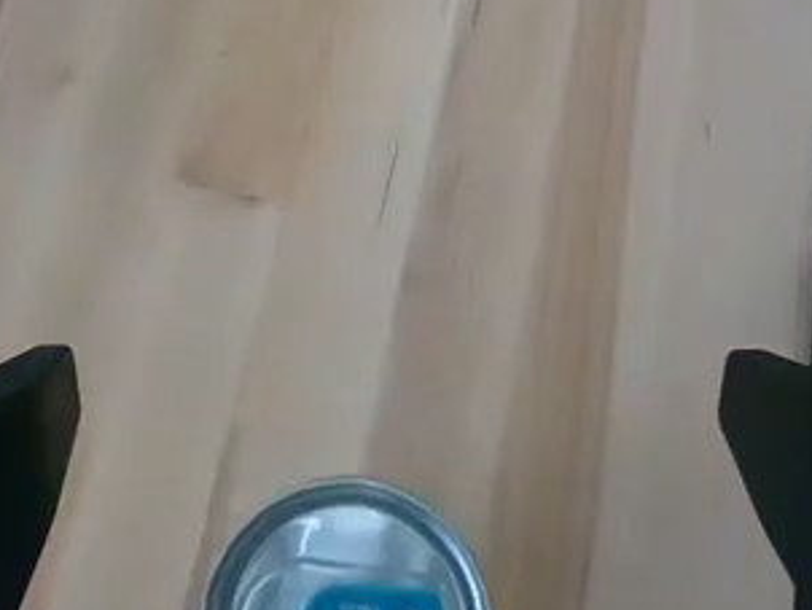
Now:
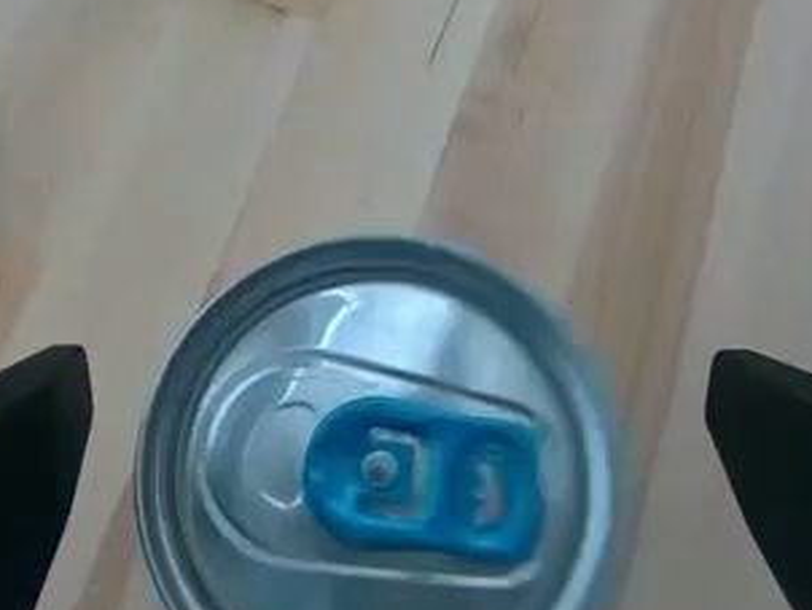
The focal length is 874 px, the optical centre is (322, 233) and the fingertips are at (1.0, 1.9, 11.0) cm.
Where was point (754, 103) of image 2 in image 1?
[640, 220]
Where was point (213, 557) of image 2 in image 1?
out of view
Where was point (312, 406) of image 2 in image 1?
[301, 594]
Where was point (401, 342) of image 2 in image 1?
[353, 546]
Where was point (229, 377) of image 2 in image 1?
[250, 581]
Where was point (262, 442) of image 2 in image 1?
out of view
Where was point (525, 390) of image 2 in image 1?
[431, 566]
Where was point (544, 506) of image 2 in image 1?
out of view
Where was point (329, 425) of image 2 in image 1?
[312, 607]
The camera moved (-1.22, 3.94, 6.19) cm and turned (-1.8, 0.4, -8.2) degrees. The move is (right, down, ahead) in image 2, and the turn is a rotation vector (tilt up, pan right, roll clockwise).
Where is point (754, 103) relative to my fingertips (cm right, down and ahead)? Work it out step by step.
In image 1: (640, 220)
Lens distortion: small
Without the rotation = (640, 220) rotated by (1.8, -0.4, 8.2) degrees = (634, 238)
Disparity in y = 238 - 103 = 135 px
Pixels from centre = 238 - 233 = 5 px
Depth = (focal length × move down - pixels from centre × move ahead) / disparity = (874 × 3.94 - 5 × 6.19) / 135 = (3443.56 - 30.95) / 135 = 3412.61 / 135 = 25.3 cm
Right of the camera = (x - centre x) × depth / focal length = (754 - 322) × 25.3 / 874 = 12.5 cm
Down from the camera = (y - centre y) × depth / focal length = (103 - 233) × 25.3 / 874 = -3.8 cm
From the fingertips = (right, down, depth) - fingertips = (12.5, -3.8, 25.3) - (1.0, 1.9, 11.0) = (11.5, -5.7, 14.3) cm
Between the fingers? no
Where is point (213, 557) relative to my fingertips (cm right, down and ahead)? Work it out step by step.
In image 1: out of view, so can't triangulate
Depth by eye ≈ 9.0 cm
Right of the camera = (x - centre x) × depth / focal length = (213 - 322) × 9.0 / 874 = -1.1 cm
Down from the camera = (y - centre y) × depth / focal length = (557 - 233) × 9.0 / 874 = 3.3 cm
From the fingertips = (right, down, depth) - fingertips = (-1.1, 3.3, 9.0) - (1.0, 1.9, 11.0) = (-2.1, 1.4, -2.0) cm
Between the fingers? maybe
